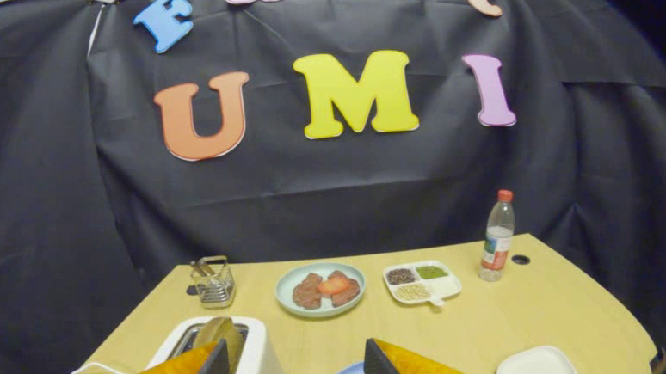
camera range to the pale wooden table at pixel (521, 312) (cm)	41.3
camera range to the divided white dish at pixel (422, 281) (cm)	57.5
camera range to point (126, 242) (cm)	76.0
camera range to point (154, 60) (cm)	73.5
